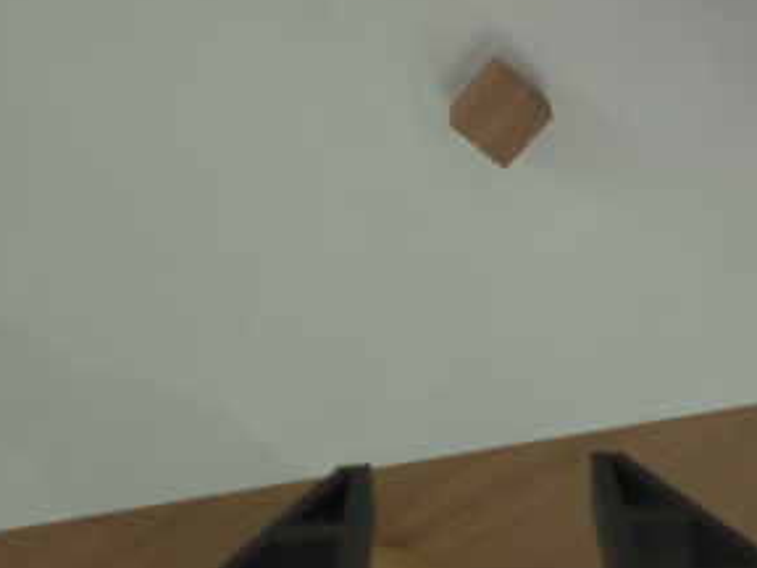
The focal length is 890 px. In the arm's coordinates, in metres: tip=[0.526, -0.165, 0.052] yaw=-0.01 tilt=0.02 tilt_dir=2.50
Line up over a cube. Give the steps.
Cube: at (500, 111)
Going straight down, the gripper lands at: (475, 136)
Gap right in the picture ≈ 0.007 m
Gap up in the picture ≈ 0.006 m
Picture right, in the arm's axes = (cos(yaw), sin(yaw)) = (cos(-0.01), sin(-0.01)) = (1.000, -0.010)
Picture up, in the arm's axes = (-sin(yaw), cos(yaw)) = (0.010, 1.000)
Move = gap right × picture right + gap up × picture up = 0.007 × (1.000, -0.010) + 0.006 × (0.010, 1.000) = (0.007, 0.006) m
New position = tip + move = (0.526, -0.165) + (0.007, 0.006) = (0.533, -0.159) m
Distance to move = √(0.007² + 0.006²) = 0.009 m
Lined up before moving (within 0.02 m)? 0.009 < 0.02, so yes
